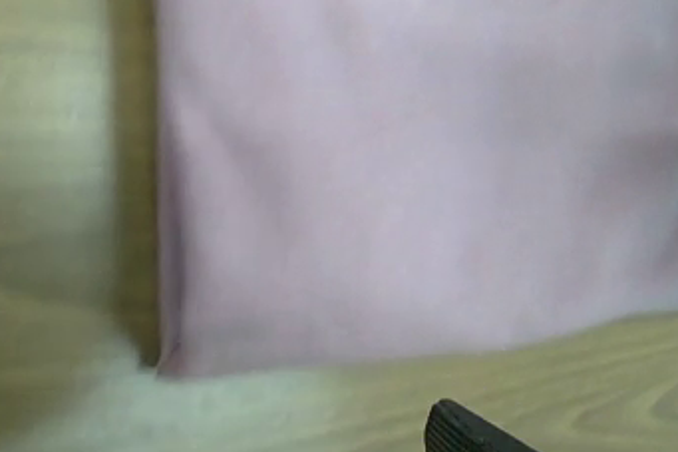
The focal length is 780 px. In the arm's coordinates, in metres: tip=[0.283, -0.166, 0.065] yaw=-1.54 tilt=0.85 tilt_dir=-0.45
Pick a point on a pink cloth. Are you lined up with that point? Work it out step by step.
Pink cloth: at (474, 116)
Going straight down, the gripper lands at: (112, 370)
Error right in the picture ≈ 0.093 m
Error up in the picture ≈ 0.064 m
Picture right, in the arm's axes = (cos(yaw), sin(yaw)) = (cos(-1.54), sin(-1.54)) = (0.031, -1.000)
Picture up, in the arm's axes = (-sin(yaw), cos(yaw)) = (1.000, 0.031)
Move = error right * picture right + error up * picture up = 0.093 * (0.031, -1.000) + 0.064 * (1.000, 0.031) = (0.067, -0.091) m
Target = tip + move = (0.283, -0.166) + (0.067, -0.091) = (0.350, -0.257) m
Distance to move = sqrt(0.067^2 + (-0.091)^2) = 0.113 m
Lined up (within 0.02 m)? 0.113 >= 0.02, so no
